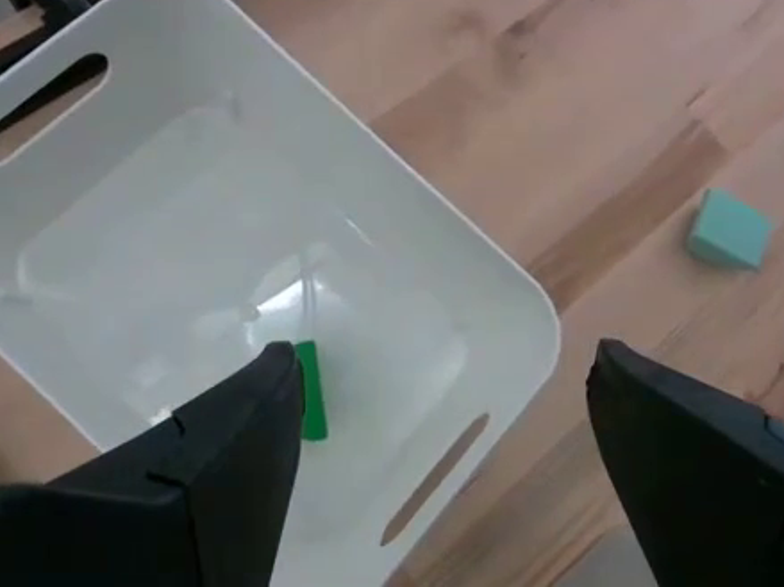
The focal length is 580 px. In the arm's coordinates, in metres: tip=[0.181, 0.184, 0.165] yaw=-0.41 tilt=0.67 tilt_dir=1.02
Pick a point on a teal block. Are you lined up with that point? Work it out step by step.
Teal block: at (729, 238)
Spot straight below the gripper: (376, 422)
Offset right in the picture: about 0.174 m
Offset up in the picture: about 0.088 m
Picture right, in the arm's axes = (cos(yaw), sin(yaw)) = (cos(-0.41), sin(-0.41)) = (0.917, -0.399)
Picture up, in the arm's axes = (-sin(yaw), cos(yaw)) = (0.399, 0.917)
Move = offset right * picture right + offset up * picture up = 0.174 * (0.917, -0.399) + 0.088 * (0.399, 0.917) = (0.195, 0.011) m
Goal = tip + move = (0.181, 0.184) + (0.195, 0.011) = (0.376, 0.195) m
Distance to move = sqrt(0.195^2 + 0.011^2) = 0.195 m
Lined up (within 0.02 m)? 0.195 >= 0.02, so no
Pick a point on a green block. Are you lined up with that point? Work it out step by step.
Green block: at (316, 429)
Spot straight below the gripper: (376, 422)
Offset right in the picture: about -0.027 m
Offset up in the picture: about -0.004 m
Picture right, in the arm's axes = (cos(yaw), sin(yaw)) = (cos(-0.41), sin(-0.41)) = (0.917, -0.399)
Picture up, in the arm's axes = (-sin(yaw), cos(yaw)) = (0.399, 0.917)
Move = offset right * picture right + offset up * picture up = -0.027 * (0.917, -0.399) + (-0.004) * (0.399, 0.917) = (-0.026, 0.007) m
Goal = tip + move = (0.181, 0.184) + (-0.026, 0.007) = (0.155, 0.191) m
Distance to move = sqrt((-0.026)^2 + 0.007^2) = 0.027 m
Lined up (within 0.02 m)? 0.027 >= 0.02, so no
